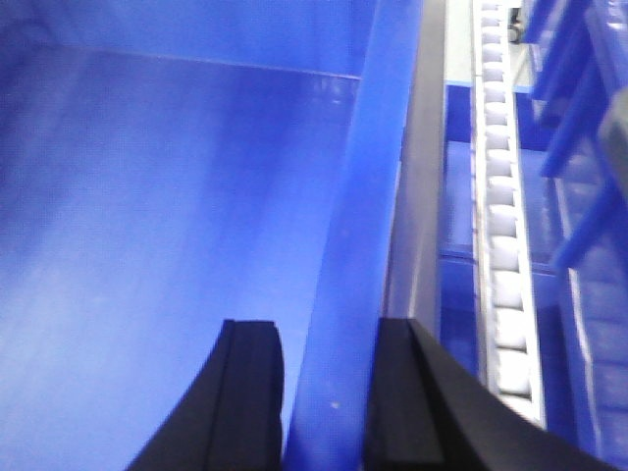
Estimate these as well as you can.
Give a pixel on any bin, and its distance along the optical axis in centimeters. Don't guess: give 'None' if it isn't shown.
(148, 196), 31cm
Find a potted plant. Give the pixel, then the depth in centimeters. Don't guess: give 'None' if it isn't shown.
None
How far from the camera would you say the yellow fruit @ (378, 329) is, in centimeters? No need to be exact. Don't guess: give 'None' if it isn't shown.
None
